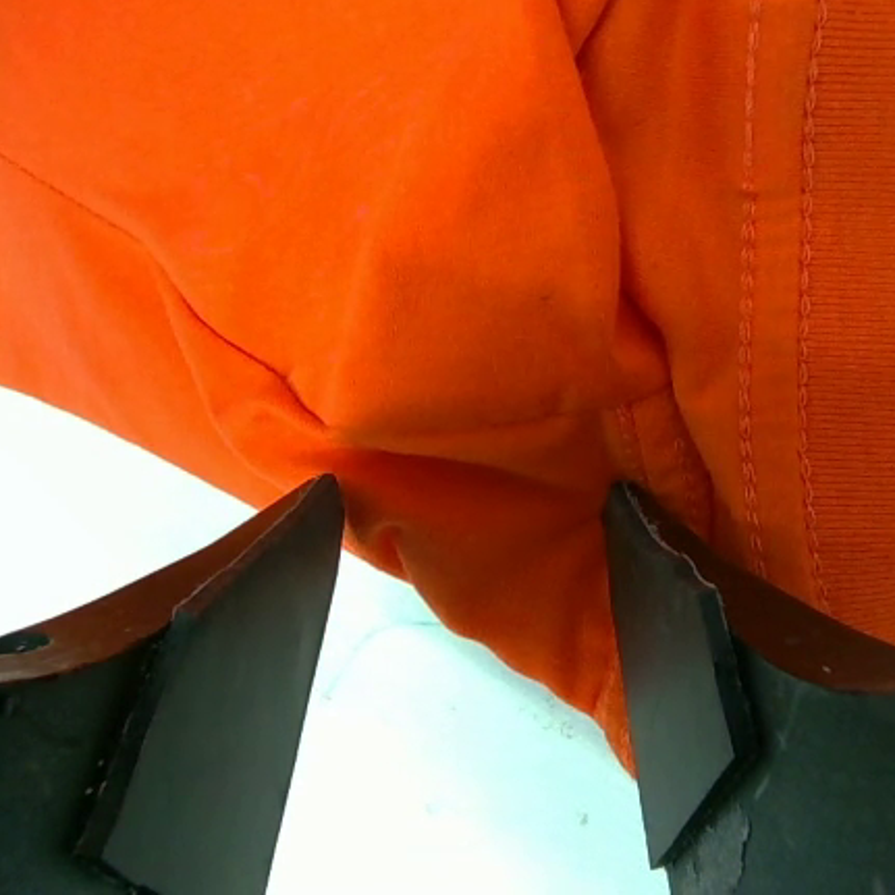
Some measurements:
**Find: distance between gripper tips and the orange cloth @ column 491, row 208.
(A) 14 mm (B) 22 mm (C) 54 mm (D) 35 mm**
C

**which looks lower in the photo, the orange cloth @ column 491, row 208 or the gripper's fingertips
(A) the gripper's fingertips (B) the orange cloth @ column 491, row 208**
A

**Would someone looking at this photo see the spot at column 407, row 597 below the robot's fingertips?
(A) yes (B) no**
A

